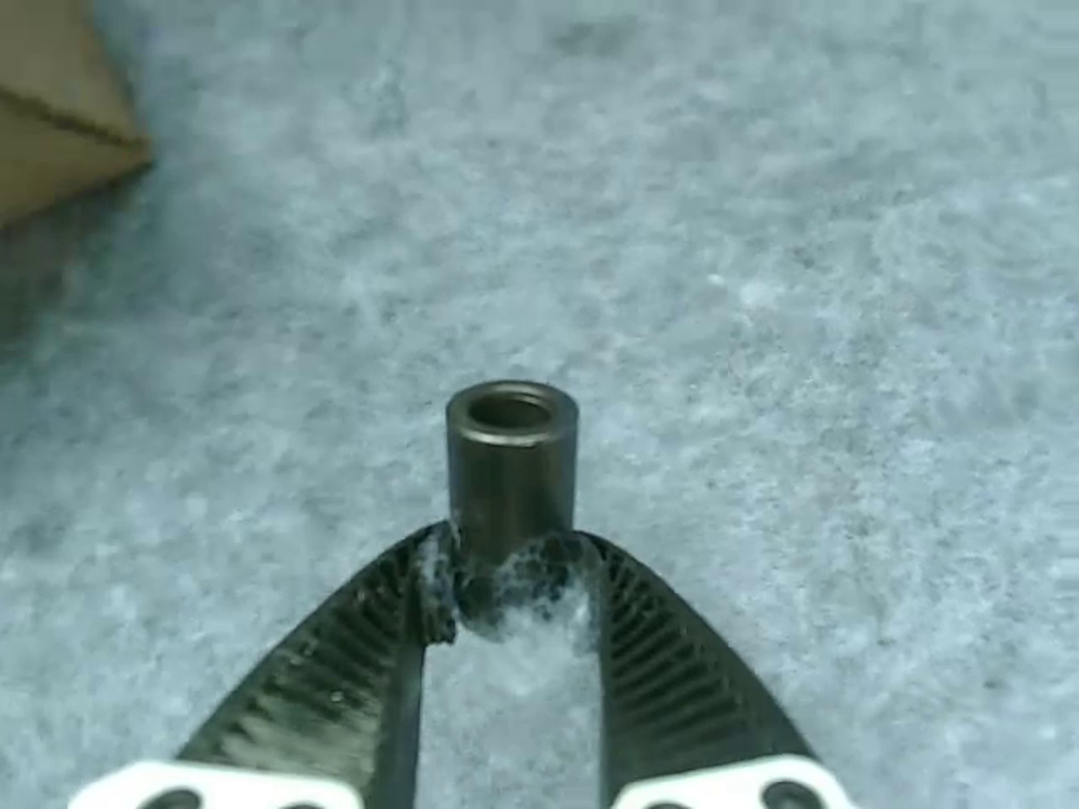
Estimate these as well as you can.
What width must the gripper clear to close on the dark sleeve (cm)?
2
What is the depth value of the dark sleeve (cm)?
10
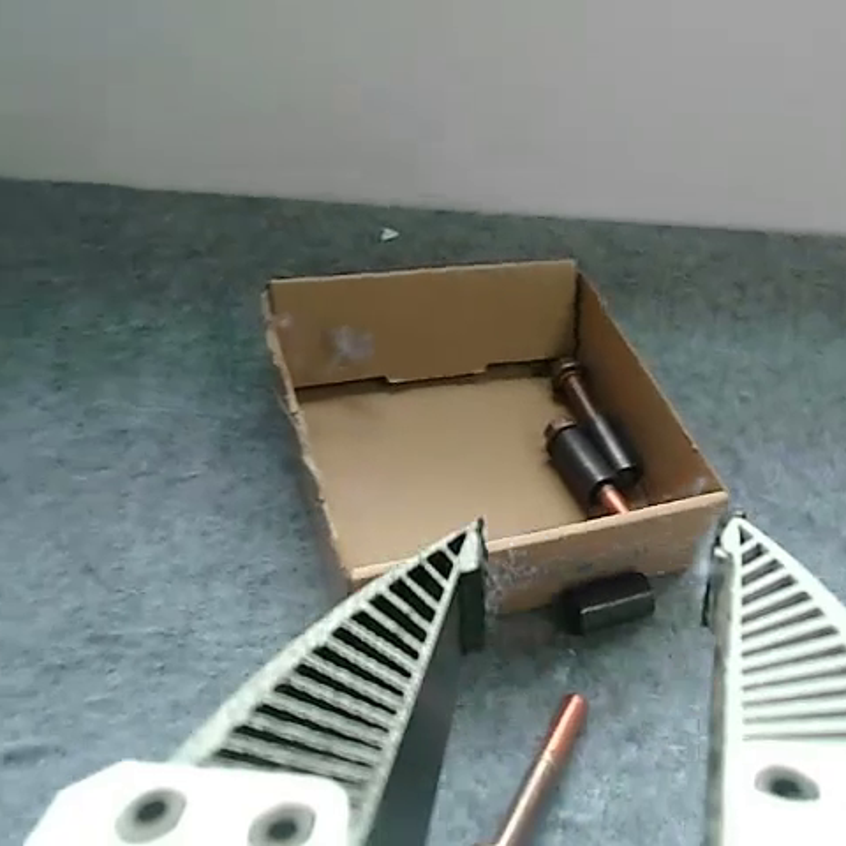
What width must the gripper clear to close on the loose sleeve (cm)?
2
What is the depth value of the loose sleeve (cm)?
31
